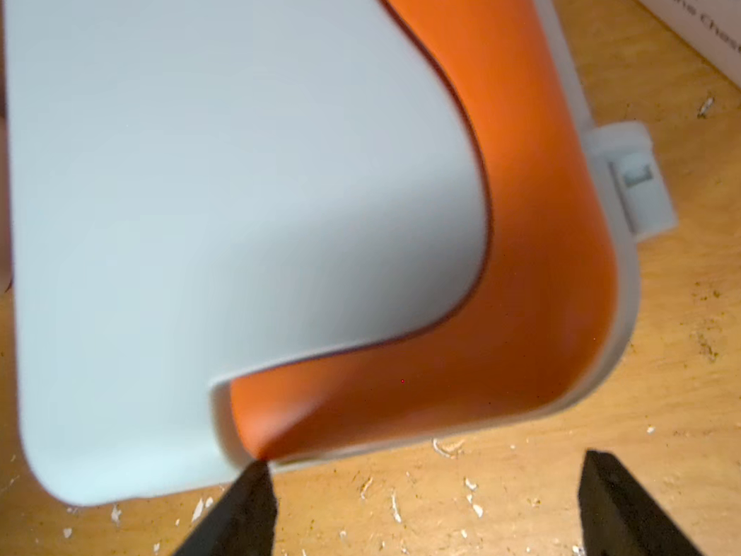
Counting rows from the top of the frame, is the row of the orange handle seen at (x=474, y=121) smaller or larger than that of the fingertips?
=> smaller
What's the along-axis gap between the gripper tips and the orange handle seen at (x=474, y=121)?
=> 0.8 inches
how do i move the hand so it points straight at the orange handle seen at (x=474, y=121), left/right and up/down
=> right 0.4 inches, then up 2.5 inches
